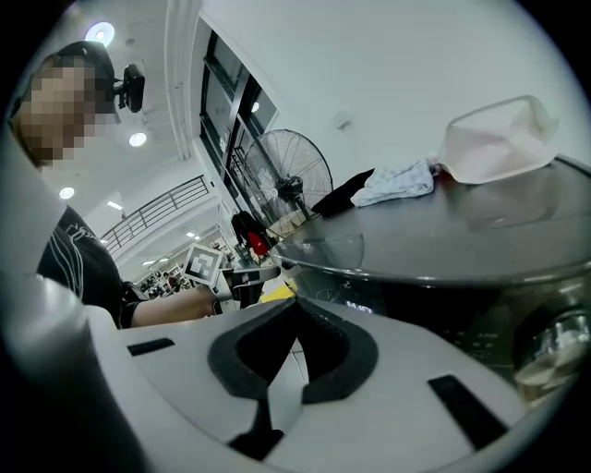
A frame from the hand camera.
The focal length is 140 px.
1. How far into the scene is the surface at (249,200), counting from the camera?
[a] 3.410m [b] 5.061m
a
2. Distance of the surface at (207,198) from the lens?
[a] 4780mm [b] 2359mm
a
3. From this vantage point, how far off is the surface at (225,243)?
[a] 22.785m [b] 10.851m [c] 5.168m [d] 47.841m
c
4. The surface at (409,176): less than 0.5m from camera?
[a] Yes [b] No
a
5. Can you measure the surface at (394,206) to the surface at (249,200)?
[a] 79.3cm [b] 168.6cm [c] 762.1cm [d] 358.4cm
d
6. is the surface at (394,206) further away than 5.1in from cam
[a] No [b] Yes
b
